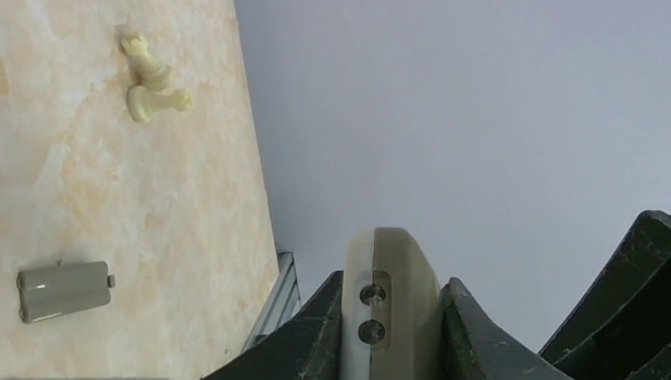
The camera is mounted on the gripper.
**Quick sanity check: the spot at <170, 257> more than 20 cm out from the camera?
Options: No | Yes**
Yes

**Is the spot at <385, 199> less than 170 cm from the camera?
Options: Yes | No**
Yes

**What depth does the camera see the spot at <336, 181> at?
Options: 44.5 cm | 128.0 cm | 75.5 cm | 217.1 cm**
75.5 cm

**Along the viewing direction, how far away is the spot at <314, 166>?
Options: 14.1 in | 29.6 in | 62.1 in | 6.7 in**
29.6 in

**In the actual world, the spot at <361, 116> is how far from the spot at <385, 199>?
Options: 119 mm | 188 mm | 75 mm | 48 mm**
119 mm

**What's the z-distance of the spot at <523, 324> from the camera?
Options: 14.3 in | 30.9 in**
30.9 in

